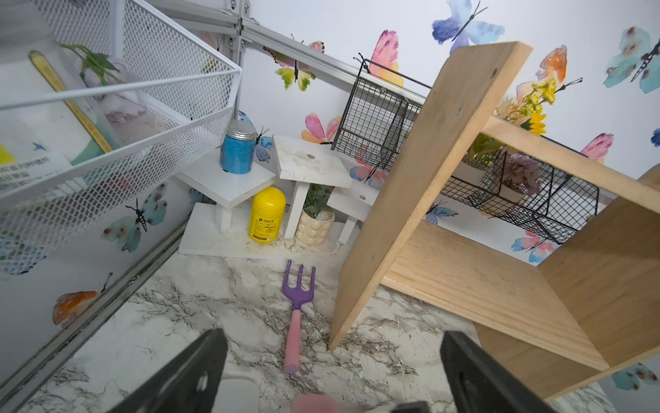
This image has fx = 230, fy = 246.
fingers to the purple-and-pink toy garden fork at <296, 310> forward along the approach axis (millimeters) ... 262
the purple-and-pink toy garden fork at <296, 310> lateral displacement from the fingertips (millimeters) ... left: 72
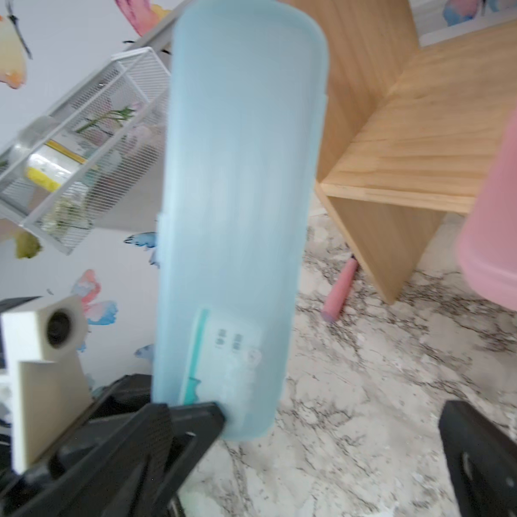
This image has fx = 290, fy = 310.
fingers to the teal case label at <234, 349> forward along the approach axis (millimeters) ... 54
the teal case label at <234, 349> lateral displacement from the fingertips (millimeters) ... left: 34
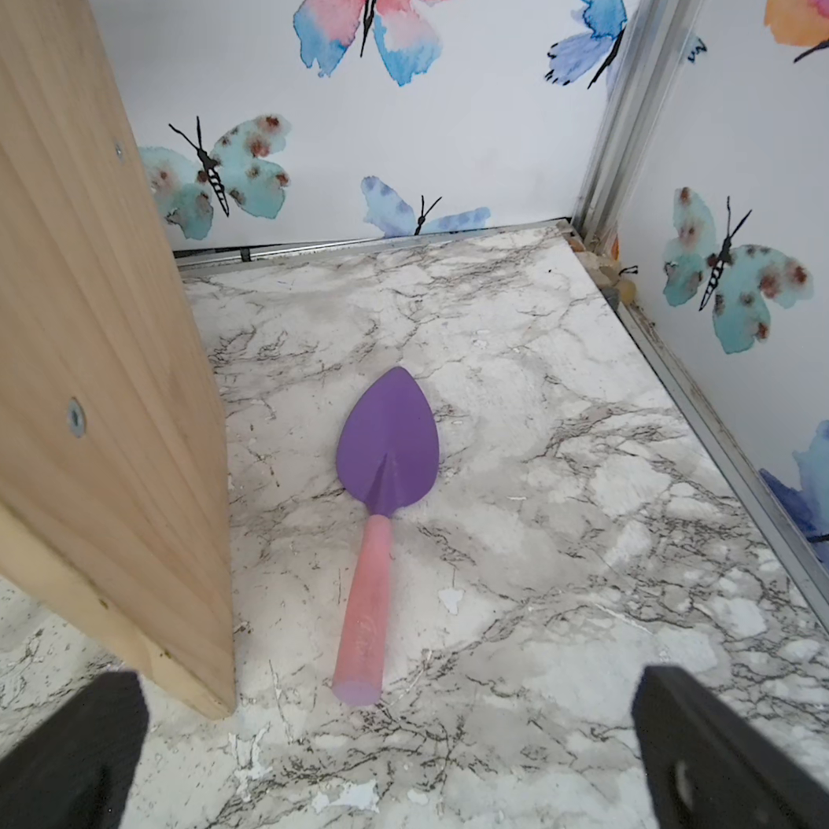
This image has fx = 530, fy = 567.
fingers to the pink handle at <366, 612> forward along the approach axis (millimeters) ... 147
the pink handle at <366, 612> lateral displacement from the fingertips (millimeters) ... left: 6
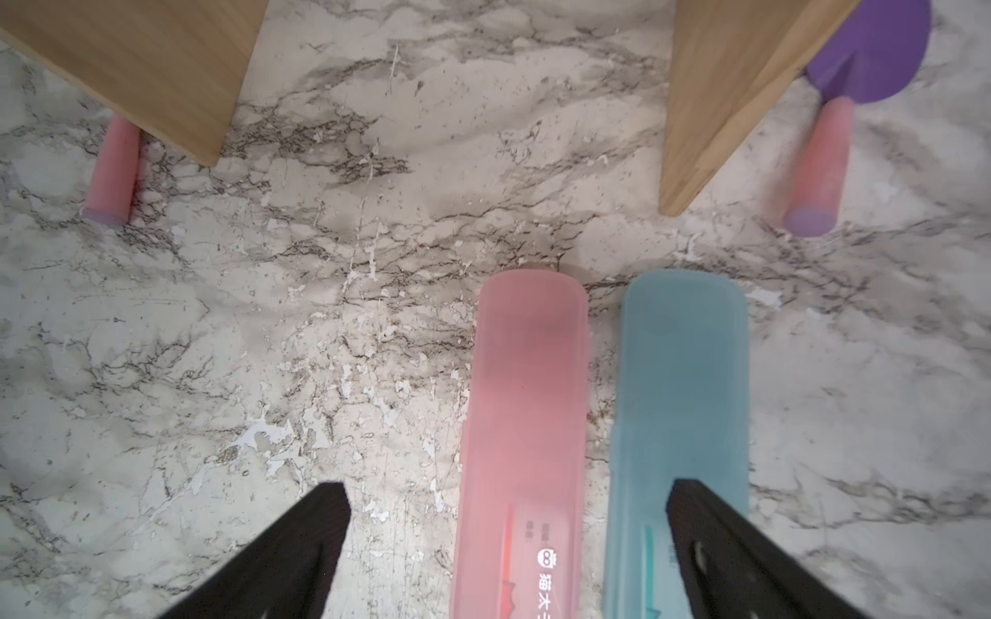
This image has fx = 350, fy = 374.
fingers to the teal case at <682, 387> forward along the approach axis (millimeters) ... 112
the pink case at <523, 418> lateral displacement from the fingertips (millimeters) ... right: 15
